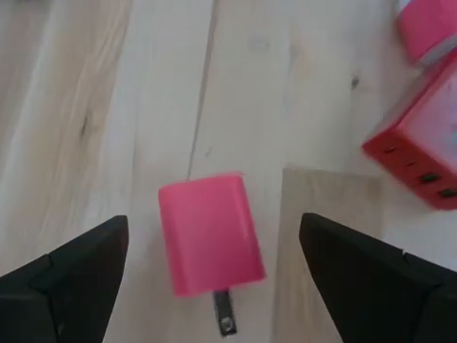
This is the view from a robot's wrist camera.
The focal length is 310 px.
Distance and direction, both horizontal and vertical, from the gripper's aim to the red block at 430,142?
Lining the jaws up with the red block at 430,142 requires a translation of 3.5 inches right and 1.0 inches up.
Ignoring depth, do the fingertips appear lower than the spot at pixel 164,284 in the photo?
No.
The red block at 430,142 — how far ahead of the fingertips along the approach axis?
Ignoring sideways offset, the red block at 430,142 is ahead of the fingertips along the gripper's axis by 1.0 inches.
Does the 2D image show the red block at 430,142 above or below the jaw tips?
The red block at 430,142 appears above the jaw tips in the 2D image.
